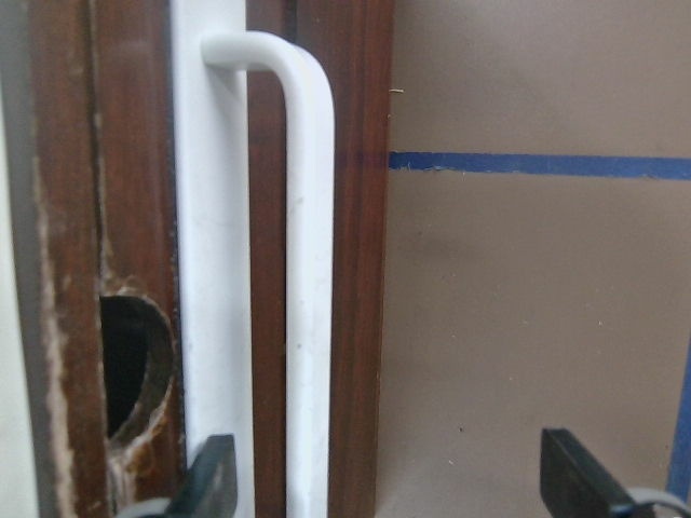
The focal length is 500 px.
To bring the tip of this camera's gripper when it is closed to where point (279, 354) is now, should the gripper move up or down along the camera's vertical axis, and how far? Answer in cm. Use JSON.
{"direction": "up", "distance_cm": 2.7}

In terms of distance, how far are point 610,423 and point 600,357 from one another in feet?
0.12

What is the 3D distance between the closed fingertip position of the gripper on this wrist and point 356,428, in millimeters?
110

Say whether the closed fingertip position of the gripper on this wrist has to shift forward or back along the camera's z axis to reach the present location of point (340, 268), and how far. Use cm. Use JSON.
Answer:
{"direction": "forward", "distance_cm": 6.3}

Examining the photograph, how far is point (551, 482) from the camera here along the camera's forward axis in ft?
0.45

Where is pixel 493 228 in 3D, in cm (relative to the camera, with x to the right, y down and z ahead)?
(7.5, -1.4, 26.3)

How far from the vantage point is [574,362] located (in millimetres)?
256

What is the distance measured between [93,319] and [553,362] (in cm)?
22.6

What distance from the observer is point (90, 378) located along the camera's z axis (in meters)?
0.11

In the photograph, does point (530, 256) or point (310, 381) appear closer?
point (310, 381)

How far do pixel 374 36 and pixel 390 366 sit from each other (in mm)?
181

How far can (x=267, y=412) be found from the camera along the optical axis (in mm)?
167

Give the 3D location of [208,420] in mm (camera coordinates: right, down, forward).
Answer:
(-40, 46, 139)

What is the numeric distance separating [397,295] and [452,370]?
5.3 cm

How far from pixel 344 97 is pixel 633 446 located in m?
0.22

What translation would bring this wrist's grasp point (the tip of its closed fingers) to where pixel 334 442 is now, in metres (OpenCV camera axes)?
(-0.019, 0.028, 0.074)

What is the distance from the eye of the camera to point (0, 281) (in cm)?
9.4

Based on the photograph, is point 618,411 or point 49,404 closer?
point 49,404

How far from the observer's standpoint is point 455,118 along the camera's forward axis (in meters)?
0.26

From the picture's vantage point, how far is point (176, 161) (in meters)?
0.12

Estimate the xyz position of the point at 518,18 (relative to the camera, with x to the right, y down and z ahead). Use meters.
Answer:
(0.081, -0.116, 0.243)

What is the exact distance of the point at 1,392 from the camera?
0.10m

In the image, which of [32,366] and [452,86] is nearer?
[32,366]

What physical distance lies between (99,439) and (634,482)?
257 mm

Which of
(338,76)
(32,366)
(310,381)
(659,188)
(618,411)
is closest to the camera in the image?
(32,366)

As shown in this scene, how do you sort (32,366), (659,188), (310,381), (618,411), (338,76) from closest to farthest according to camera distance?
1. (32,366)
2. (310,381)
3. (338,76)
4. (659,188)
5. (618,411)

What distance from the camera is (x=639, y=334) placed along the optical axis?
24.2 centimetres
